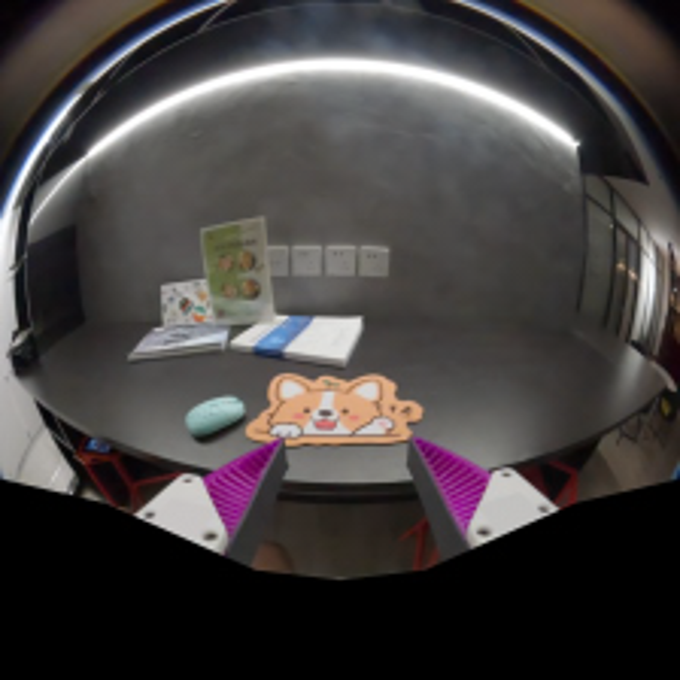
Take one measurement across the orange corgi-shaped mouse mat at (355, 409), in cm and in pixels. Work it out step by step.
True size ≈ 26.5 cm
Edges: (265, 409), (420, 409)
Size in pixels = 420 - 265 = 155 px
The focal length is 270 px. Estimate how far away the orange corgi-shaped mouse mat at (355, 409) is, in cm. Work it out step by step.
Distance = focal length × true size / size in pixels = 270 × 26.5 / 155 = 46.2 cm
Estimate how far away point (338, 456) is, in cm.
34.3
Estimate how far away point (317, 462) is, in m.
0.332
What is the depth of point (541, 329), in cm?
84.4
